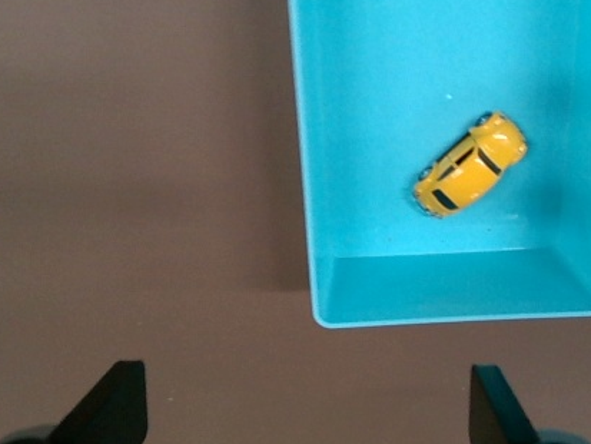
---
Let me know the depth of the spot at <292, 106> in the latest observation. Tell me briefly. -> Depth: 481 millimeters.
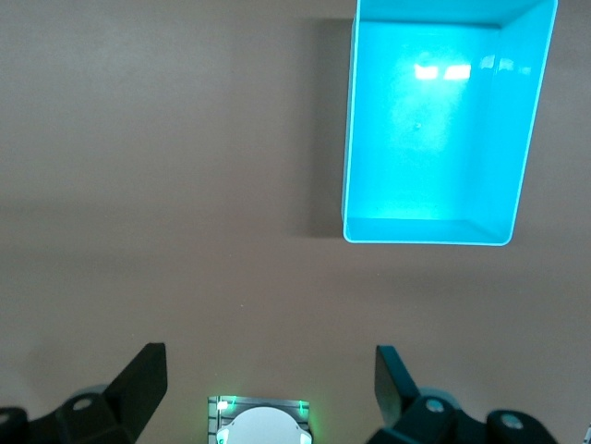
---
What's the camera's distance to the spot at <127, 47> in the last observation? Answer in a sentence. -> It's roughly 523 millimeters from the lens.
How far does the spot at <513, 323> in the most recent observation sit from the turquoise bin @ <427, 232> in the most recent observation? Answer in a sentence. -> I'd say 289 millimeters.
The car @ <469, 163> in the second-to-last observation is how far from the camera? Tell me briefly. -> About 454 millimeters.
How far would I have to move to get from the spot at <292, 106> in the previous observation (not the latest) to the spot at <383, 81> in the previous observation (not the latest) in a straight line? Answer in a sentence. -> They're about 82 millimeters apart.
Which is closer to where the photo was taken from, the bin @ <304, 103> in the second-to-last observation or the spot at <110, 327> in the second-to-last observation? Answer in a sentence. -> The closer one is the bin @ <304, 103> in the second-to-last observation.
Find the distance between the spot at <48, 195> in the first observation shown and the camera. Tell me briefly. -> 532 millimeters or so.
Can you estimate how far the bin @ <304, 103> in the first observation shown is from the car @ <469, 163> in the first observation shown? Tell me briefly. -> Around 164 millimeters.
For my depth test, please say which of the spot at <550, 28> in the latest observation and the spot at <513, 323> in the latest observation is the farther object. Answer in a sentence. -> That would be the spot at <513, 323> in the latest observation.
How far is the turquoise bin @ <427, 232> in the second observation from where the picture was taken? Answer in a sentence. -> The turquoise bin @ <427, 232> in the second observation sits about 539 millimeters away.
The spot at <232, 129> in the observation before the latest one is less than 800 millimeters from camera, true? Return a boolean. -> true
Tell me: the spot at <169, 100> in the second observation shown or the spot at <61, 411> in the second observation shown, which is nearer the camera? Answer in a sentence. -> The spot at <61, 411> in the second observation shown is closer to the camera.
